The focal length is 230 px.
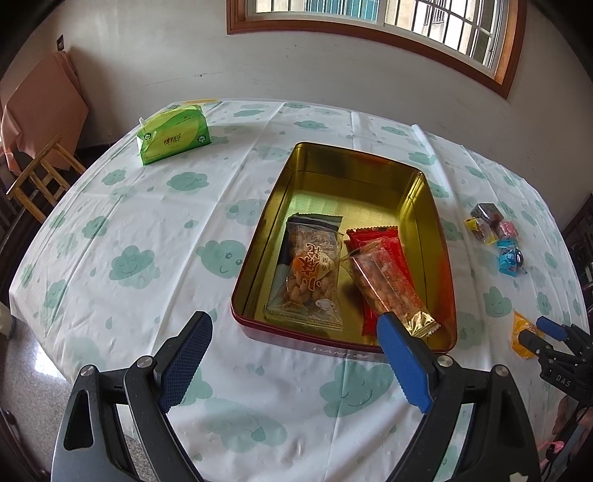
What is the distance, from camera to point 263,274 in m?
0.214

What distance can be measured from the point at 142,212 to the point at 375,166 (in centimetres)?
32.1

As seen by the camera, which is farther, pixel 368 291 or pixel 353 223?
pixel 353 223

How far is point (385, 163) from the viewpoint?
0.269m

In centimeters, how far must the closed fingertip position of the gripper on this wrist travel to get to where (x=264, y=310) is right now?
5.8

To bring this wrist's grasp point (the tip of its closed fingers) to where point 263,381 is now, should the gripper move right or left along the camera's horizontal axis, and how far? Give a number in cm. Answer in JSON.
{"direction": "left", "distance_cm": 2.5}

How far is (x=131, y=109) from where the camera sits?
1121 mm

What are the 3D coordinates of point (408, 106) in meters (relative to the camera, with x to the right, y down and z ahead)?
(0.589, -0.757, 0.906)

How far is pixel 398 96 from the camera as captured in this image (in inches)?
34.71

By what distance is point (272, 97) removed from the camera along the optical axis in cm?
103.5

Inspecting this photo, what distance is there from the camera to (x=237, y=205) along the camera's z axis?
0.883 ft

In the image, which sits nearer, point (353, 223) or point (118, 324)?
point (118, 324)

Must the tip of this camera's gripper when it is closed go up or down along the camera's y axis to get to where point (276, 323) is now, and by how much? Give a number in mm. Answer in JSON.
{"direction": "down", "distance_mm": 20}

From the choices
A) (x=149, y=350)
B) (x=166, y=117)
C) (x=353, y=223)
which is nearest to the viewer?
(x=149, y=350)

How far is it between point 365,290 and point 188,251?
18.3 cm

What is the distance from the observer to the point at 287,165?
0.243 m

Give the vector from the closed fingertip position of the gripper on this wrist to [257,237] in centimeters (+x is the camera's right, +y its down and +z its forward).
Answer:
(-3.1, -4.7, 5.6)

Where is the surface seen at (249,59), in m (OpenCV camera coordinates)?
(-0.242, -1.009, 0.867)

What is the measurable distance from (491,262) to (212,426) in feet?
1.269

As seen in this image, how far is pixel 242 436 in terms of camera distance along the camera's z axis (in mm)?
133

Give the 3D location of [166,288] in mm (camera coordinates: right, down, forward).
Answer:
(-129, 37, 202)

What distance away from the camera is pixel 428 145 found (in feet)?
1.305

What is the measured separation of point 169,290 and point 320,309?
14.8 centimetres

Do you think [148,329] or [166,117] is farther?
[166,117]

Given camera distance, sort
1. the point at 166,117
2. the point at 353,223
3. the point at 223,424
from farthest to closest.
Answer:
the point at 166,117
the point at 353,223
the point at 223,424

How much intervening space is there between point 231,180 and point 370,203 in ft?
0.617

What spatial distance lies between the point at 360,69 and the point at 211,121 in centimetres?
88.3
